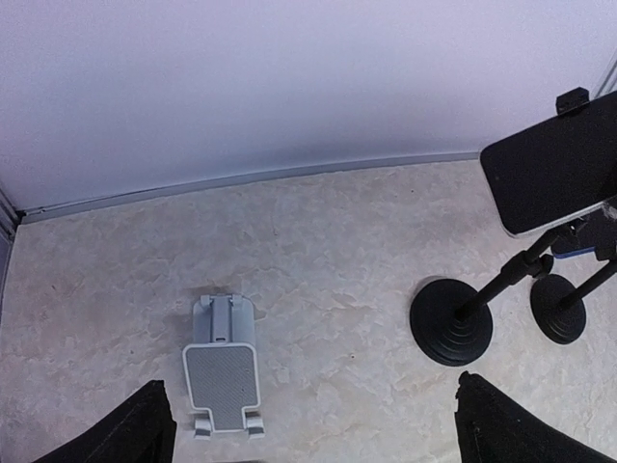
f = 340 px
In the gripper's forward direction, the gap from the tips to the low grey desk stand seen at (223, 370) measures 133 mm.
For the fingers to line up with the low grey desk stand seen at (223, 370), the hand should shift 76 mm left.
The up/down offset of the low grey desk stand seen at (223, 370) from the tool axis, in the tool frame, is 144 mm down.
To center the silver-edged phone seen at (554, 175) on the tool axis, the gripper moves 150 mm right and 44 mm up.
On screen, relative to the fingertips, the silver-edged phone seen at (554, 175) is higher.
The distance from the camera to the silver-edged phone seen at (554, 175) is 169 mm.
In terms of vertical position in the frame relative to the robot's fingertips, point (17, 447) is further down.
